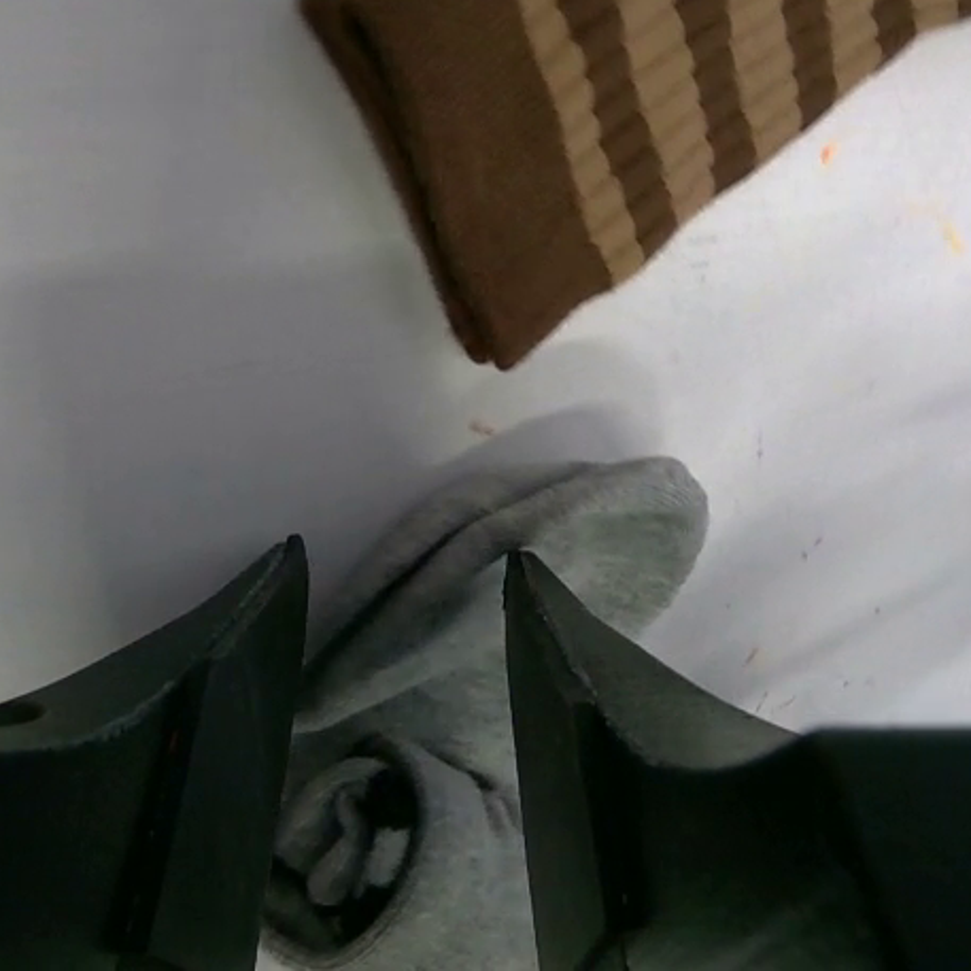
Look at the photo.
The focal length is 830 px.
Picture this frame reflected across its vertical center line. On which side of the brown sock near (561, 100), left or right, does the grey sock near (396, 870) land?
A: left
B: right
Answer:
B: right
Does nudging the grey sock near (396, 870) toward the left edge of the picture mean closing in on the brown sock near (561, 100) sideways?
A: no
B: yes
Answer:
A: no
